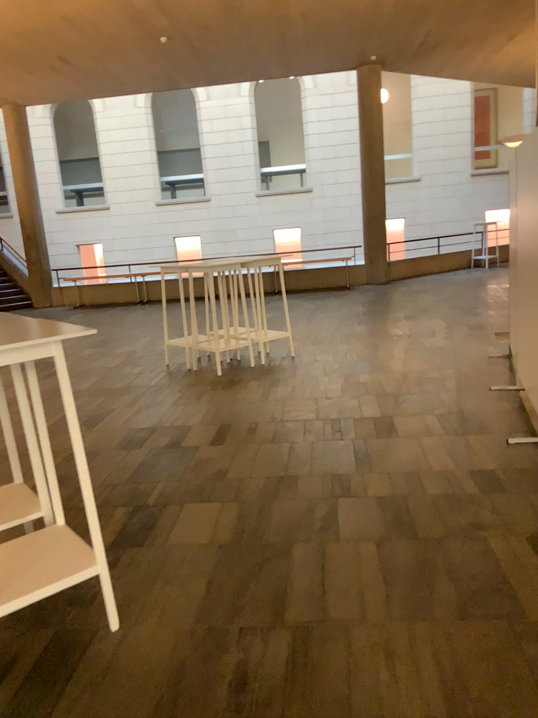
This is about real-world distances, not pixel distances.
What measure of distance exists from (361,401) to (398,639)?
292cm

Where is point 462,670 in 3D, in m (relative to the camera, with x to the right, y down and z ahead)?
(0.64, 1.05, 1.95)

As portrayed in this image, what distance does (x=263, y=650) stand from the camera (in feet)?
6.97

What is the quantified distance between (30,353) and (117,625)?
1123 mm

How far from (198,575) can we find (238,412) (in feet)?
7.76

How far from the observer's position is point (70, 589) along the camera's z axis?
2.63m

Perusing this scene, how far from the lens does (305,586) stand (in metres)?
2.48

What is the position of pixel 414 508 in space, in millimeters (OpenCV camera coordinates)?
(763, 812, 3090)

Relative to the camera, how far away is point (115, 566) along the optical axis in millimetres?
2742

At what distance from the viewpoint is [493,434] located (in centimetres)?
397

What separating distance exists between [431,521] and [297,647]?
3.58 ft

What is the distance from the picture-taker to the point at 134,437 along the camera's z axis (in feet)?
14.8

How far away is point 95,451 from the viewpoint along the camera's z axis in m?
4.28

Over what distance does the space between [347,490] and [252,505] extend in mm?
544

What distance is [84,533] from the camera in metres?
2.74

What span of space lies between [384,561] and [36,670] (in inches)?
56.9

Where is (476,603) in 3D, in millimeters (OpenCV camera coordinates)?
(803, 969, 2291)

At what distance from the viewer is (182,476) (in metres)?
3.73
